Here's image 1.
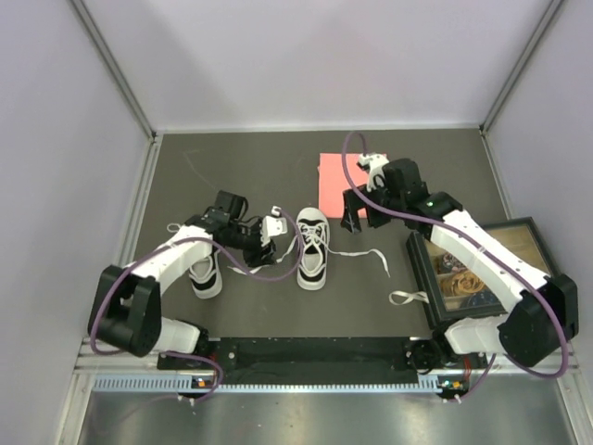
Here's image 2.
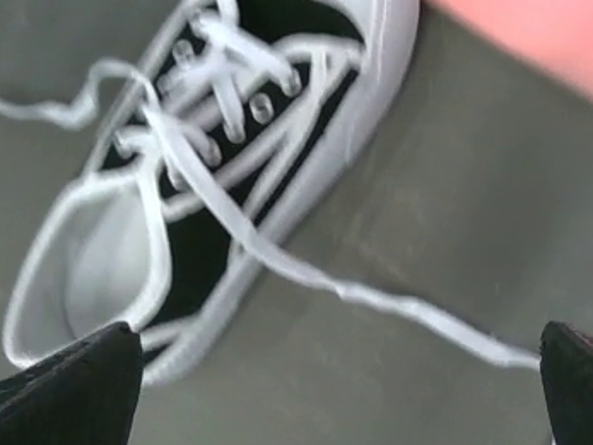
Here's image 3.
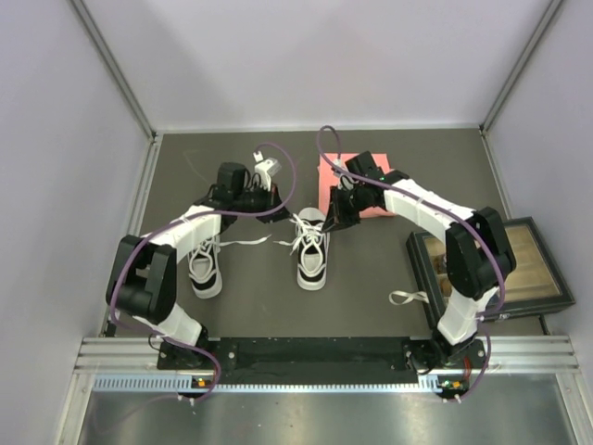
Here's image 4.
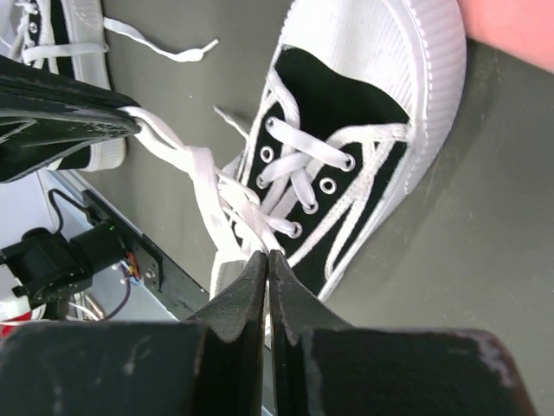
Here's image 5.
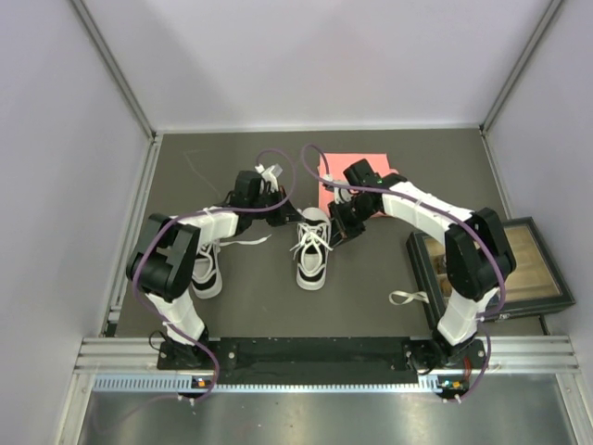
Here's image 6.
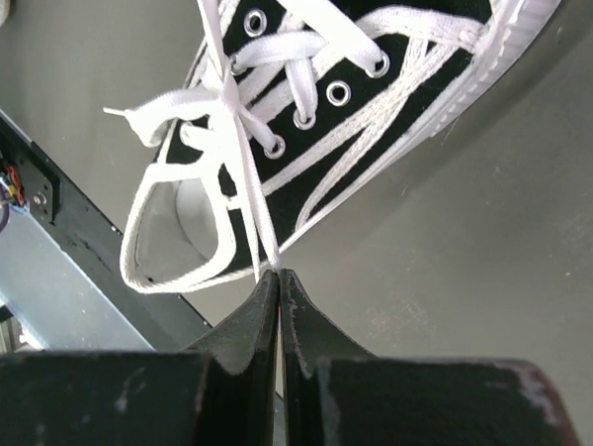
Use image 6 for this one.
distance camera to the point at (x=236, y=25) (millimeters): 134
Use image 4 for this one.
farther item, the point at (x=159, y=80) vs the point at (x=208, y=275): point at (x=208, y=275)
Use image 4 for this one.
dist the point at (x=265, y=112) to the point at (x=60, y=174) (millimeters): 570
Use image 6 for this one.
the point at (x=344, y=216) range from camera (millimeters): 217
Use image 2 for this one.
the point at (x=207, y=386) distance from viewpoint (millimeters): 345
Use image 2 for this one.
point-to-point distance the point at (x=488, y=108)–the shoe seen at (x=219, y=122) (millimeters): 118
